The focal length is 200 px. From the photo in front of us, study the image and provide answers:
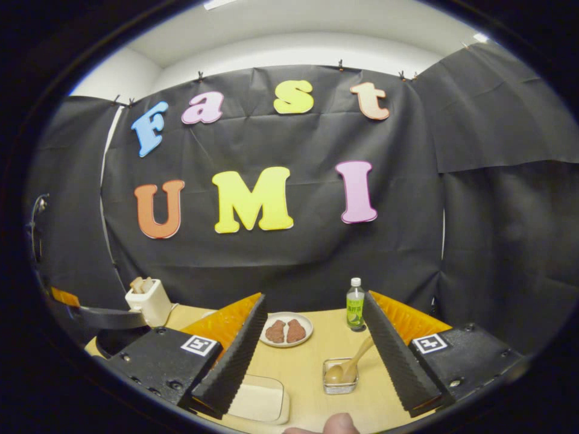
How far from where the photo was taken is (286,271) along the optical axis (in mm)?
802

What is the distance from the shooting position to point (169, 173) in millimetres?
770

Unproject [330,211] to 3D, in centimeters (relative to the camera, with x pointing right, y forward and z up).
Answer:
(17.2, 79.5, 2.8)

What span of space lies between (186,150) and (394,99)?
3.715 ft

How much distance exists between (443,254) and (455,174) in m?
0.453

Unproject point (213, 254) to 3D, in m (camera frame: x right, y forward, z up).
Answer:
(-0.347, 0.807, -0.188)

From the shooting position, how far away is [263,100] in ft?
2.584

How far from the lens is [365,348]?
28.7 cm

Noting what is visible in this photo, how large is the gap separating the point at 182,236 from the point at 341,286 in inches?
30.56

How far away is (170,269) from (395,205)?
113.8cm

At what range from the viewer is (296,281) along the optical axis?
803 mm

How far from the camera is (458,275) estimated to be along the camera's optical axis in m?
0.598

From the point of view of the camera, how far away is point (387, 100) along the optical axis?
2.542 ft

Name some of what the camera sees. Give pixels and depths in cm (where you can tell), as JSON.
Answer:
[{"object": "chopstick holder", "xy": [339, 377]}, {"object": "table", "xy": [310, 362], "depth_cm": 38.2}]

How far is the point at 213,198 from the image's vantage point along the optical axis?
2.635 feet
